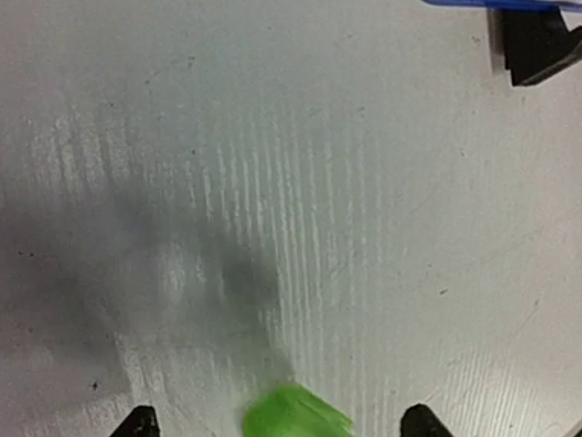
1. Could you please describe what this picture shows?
A pale, scuffed surface is seen from above, with a bright green object and dark gripper tips at the bottom edge and a blue and black item partly visible at the top right.
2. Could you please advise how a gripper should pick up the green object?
Close the fingers around it gently and check that the grip is secure before lifting it.
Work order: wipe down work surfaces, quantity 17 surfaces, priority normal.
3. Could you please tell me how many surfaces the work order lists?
17 surfaces
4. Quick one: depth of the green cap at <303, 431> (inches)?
5.3 in
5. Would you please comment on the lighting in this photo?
The lighting is uneven, with a soft shadow on the left and streaky reflections on the pale surface.
